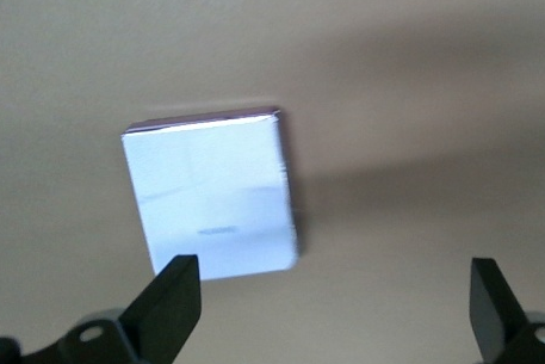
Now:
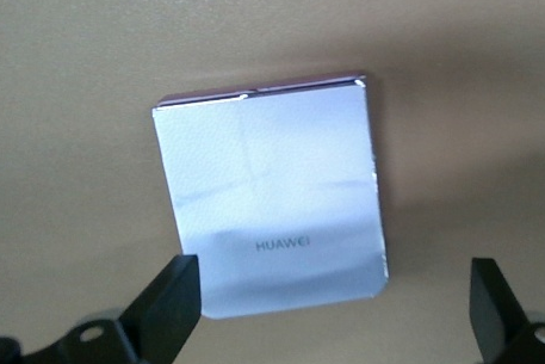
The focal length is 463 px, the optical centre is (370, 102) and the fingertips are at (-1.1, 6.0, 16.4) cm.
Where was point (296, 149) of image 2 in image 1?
[226, 164]
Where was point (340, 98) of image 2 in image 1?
[257, 129]
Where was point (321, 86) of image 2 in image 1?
[244, 120]
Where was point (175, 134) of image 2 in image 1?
[139, 152]
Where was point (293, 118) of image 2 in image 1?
[224, 143]
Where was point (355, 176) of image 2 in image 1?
[269, 183]
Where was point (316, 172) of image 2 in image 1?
[240, 180]
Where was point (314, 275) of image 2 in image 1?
[240, 253]
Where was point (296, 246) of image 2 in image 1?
[227, 232]
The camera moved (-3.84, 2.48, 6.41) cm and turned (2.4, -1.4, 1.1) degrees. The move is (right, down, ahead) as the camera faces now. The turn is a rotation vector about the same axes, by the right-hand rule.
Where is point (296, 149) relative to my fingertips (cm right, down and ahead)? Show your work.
Match in image 1: (226, 164)
Lens distortion: small
With the camera's turn undone = (226, 164) rotated by (-2.4, 1.4, -1.1) degrees = (239, 186)
Disparity in x = 239 - 296 = -57 px
Pixels from centre = 239 - 370 = -131 px
Depth = (focal length * move right - pixels from centre * move ahead) / disparity = (463 * (-3.84) - (-131) * 6.41) / (-57) = (-1777.92 - (-839.71)) / (-57) = -938.21 / (-57) = 16.5 cm
Right of the camera = (x - centre x) * depth / focal length = (296 - 370) * 16.5 / 463 = -2.6 cm
Down from the camera = (y - centre y) * depth / focal length = (149 - 102) * 16.5 / 463 = 1.7 cm
Offset = (right, down, depth) - fingertips = (-2.6, 1.7, 16.5) - (-1.1, 6.0, 16.4) = (-1.5, -4.3, 0.1) cm
Would closing now pinch that exact spot? no
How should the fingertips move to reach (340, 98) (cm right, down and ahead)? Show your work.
Match in image 1: (257, 129)
Lens distortion: small
With the camera's turn undone = (257, 129) rotated by (-2.4, 1.4, -1.1) degrees = (269, 150)
Disparity in x = 269 - 340 = -71 px
Pixels from centre = 269 - 370 = -101 px
Depth = (focal length * move right - pixels from centre * move ahead) / disparity = (463 * (-3.84) - (-101) * 6.41) / (-71) = (-1777.92 - (-647.41)) / (-71) = -1130.51 / (-71) = 15.9 cm
Right of the camera = (x - centre x) * depth / focal length = (340 - 370) * 15.9 / 463 = -1.0 cm
Down from the camera = (y - centre y) * depth / focal length = (98 - 102) * 15.9 / 463 = -0.1 cm
Offset = (right, down, depth) - fingertips = (-1.0, -0.1, 15.9) - (-1.1, 6.0, 16.4) = (0.1, -6.1, -0.5) cm
Would closing now pinch that exact spot? no
